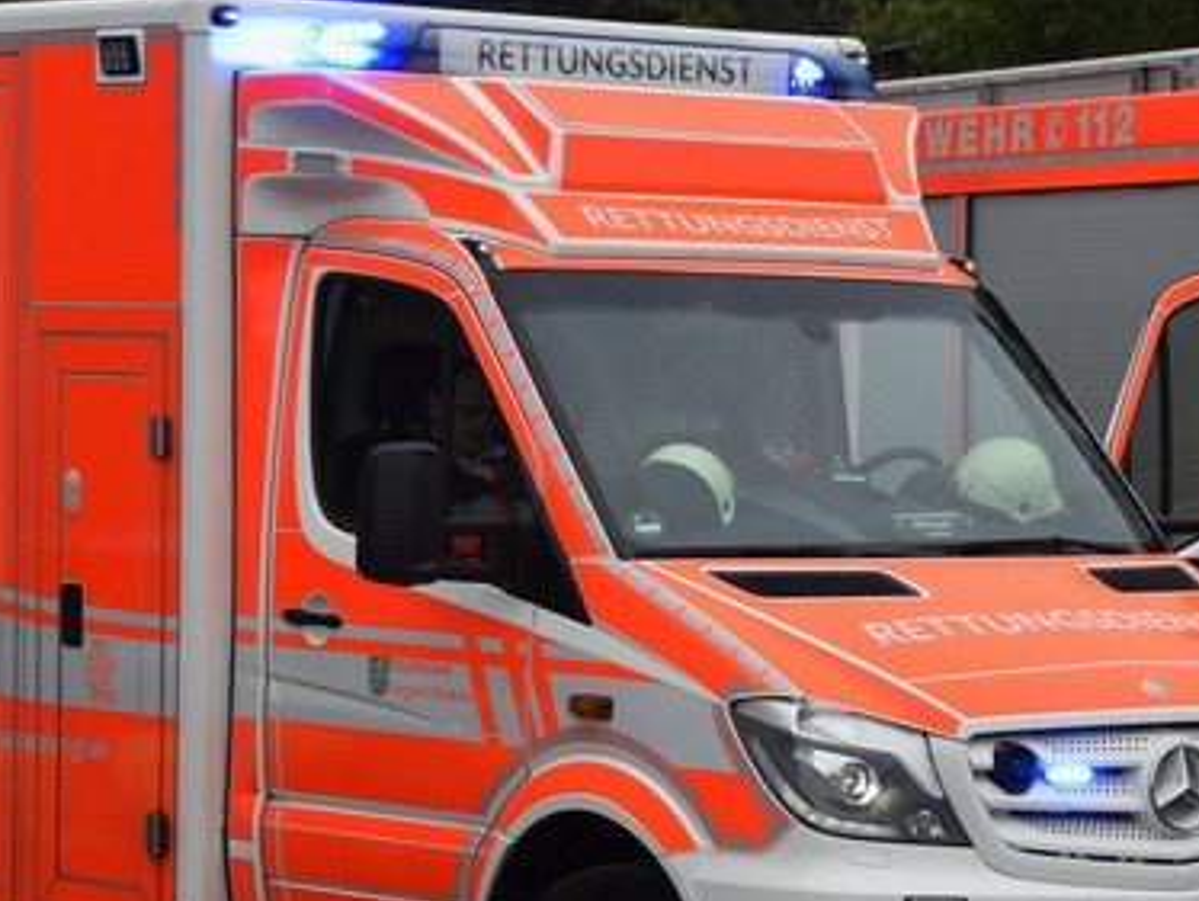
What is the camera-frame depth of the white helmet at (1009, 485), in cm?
1135.2
